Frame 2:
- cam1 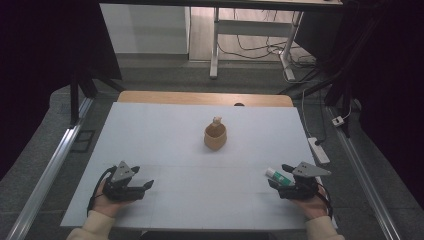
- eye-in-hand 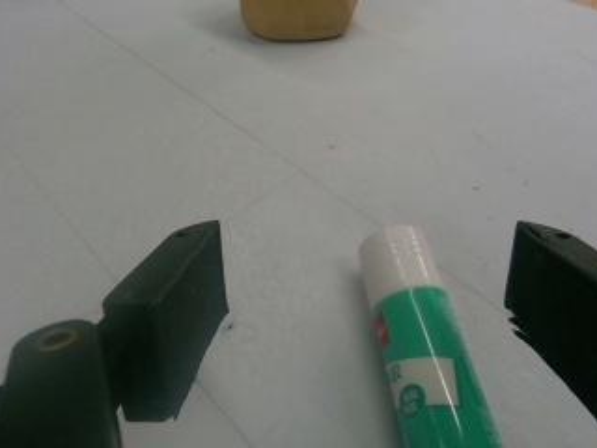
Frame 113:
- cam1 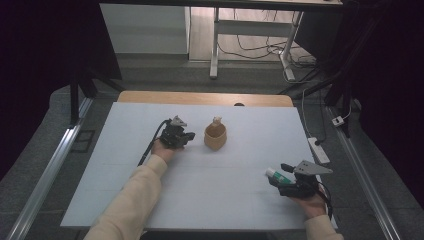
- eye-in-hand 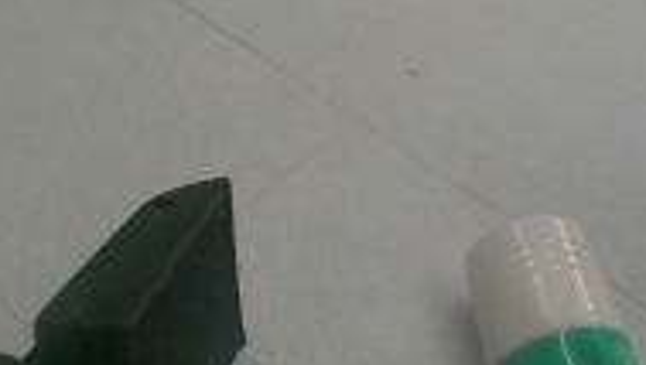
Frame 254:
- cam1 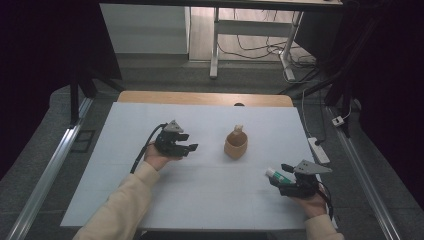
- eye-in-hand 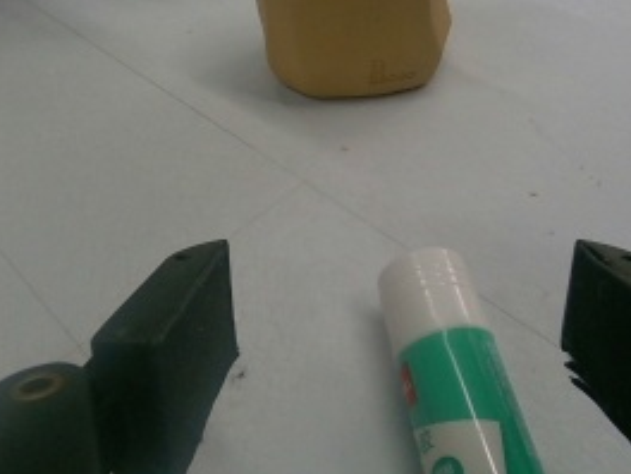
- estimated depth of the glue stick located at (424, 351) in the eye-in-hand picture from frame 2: 11.4 centimetres
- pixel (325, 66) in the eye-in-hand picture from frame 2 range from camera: 25.8 centimetres
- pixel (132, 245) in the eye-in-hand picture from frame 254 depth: 18.3 centimetres
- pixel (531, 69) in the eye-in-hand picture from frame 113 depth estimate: 20.5 centimetres
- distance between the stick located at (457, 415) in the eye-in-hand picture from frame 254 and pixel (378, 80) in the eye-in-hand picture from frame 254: 14.8 centimetres
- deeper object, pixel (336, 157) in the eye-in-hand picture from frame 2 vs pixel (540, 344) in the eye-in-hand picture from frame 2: pixel (336, 157) in the eye-in-hand picture from frame 2
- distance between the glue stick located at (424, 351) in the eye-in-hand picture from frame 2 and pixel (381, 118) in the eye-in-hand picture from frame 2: 14.5 centimetres
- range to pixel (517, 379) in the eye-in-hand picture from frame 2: 13.2 centimetres
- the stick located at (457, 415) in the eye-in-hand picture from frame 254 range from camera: 11.0 centimetres
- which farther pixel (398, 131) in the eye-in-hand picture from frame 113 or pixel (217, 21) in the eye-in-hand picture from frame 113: pixel (217, 21) in the eye-in-hand picture from frame 113
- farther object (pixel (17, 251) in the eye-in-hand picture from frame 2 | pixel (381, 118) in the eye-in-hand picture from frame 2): pixel (381, 118) in the eye-in-hand picture from frame 2
